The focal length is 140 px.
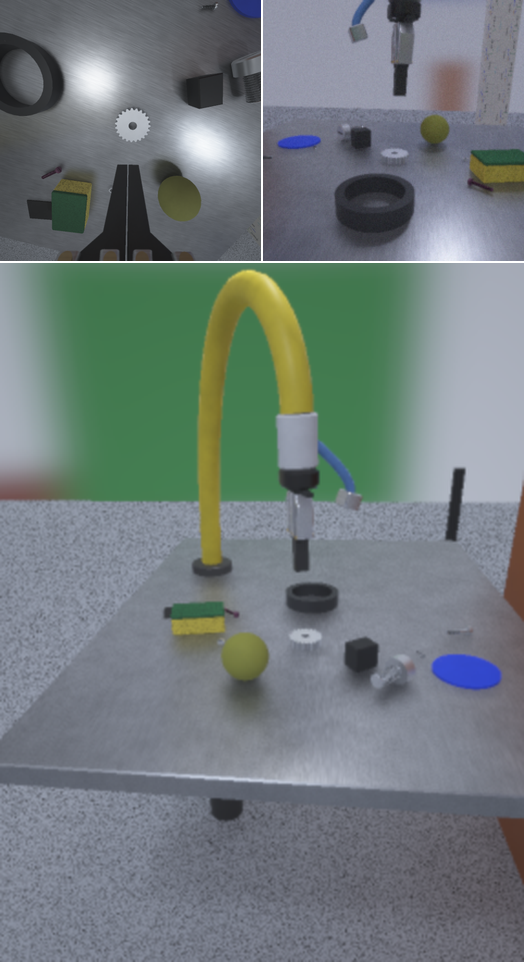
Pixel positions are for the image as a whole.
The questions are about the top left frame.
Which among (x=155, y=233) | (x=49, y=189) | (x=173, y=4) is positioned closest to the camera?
(x=173, y=4)

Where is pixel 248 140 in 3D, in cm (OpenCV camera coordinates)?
(19.7, 1.8, 22.7)

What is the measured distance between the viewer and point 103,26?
176mm

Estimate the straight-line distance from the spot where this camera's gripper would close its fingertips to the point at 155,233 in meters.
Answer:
0.280

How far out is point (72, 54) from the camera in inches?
7.33

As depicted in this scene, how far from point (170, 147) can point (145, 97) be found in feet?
0.310

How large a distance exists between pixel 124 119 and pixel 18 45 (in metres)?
0.156

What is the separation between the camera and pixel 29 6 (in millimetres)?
169

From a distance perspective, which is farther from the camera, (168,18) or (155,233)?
(155,233)

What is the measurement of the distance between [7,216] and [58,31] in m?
0.365

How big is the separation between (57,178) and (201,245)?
0.351 m

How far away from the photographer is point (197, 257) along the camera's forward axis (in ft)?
1.067

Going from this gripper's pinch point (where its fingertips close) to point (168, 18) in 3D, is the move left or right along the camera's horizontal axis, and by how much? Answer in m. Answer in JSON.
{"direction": "right", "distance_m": 0.051}

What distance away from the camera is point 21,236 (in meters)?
0.302

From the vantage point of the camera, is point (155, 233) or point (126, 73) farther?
point (155, 233)

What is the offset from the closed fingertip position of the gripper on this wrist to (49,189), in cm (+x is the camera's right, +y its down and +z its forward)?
(-15.4, 7.8, 15.6)

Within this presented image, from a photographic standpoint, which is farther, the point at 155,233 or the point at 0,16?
the point at 155,233

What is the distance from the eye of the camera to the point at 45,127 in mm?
220

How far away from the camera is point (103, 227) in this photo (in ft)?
0.961

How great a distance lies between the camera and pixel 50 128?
221 millimetres

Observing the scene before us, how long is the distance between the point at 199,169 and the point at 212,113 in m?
0.103

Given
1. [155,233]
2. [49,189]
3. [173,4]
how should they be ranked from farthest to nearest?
[155,233] > [49,189] > [173,4]

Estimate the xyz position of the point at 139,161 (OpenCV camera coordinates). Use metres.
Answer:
(0.017, 0.056, 0.241)

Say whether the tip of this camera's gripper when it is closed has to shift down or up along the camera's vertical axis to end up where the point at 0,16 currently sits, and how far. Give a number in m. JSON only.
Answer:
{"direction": "up", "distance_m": 0.180}

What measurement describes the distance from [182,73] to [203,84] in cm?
4.3

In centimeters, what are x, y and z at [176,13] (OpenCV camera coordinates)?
(5.7, -14.7, 17.1)

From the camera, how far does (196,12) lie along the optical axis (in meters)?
0.171
